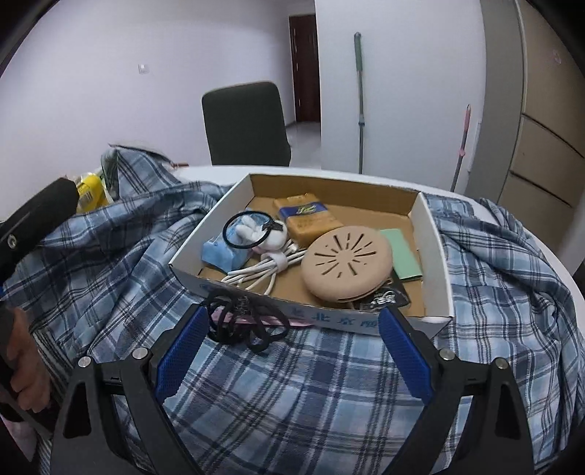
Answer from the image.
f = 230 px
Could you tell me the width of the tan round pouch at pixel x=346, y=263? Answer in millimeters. My estimate is 78 millimeters.
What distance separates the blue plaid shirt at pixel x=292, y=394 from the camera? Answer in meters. 0.136 meters from the camera.
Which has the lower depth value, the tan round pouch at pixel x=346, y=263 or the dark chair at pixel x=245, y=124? Closer: the tan round pouch
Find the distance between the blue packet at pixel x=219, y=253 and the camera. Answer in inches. It's 8.5 inches away.
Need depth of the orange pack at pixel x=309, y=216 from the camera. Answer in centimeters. Roughly 24.4 centimeters.
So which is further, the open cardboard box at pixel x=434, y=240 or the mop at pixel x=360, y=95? I think the mop.
